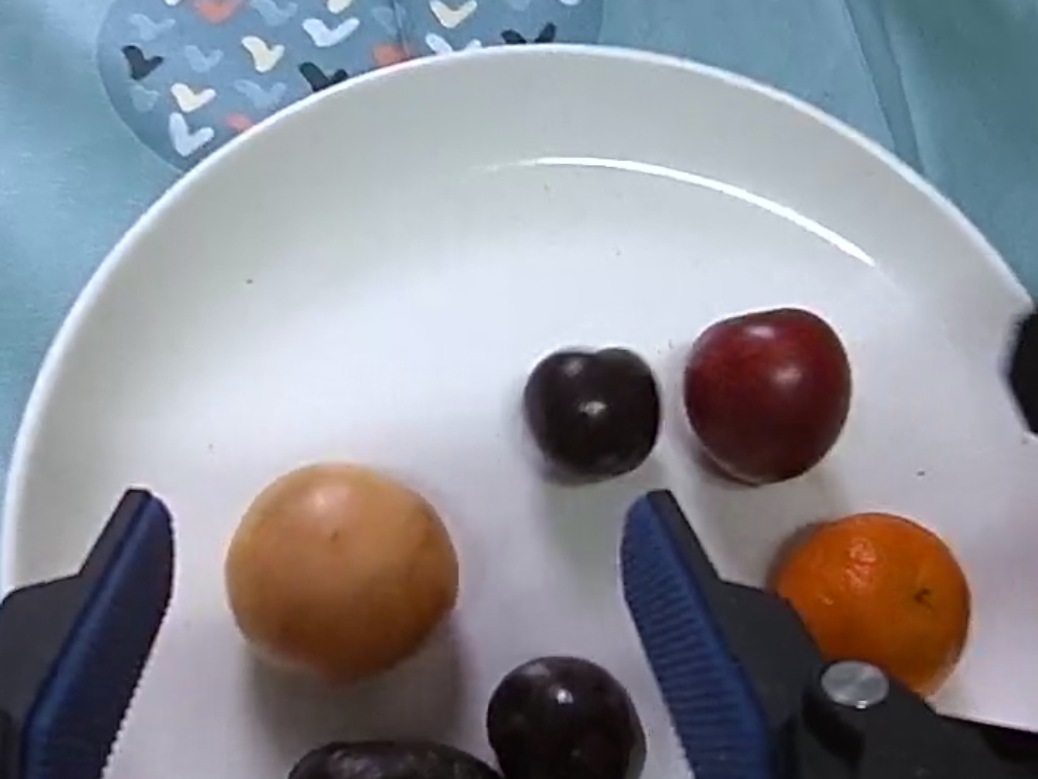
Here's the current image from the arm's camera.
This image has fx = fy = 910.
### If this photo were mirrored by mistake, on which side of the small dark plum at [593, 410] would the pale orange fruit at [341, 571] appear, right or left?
right

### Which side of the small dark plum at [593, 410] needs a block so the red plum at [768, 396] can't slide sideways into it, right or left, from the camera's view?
right

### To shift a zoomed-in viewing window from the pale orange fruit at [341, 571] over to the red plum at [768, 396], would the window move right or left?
right

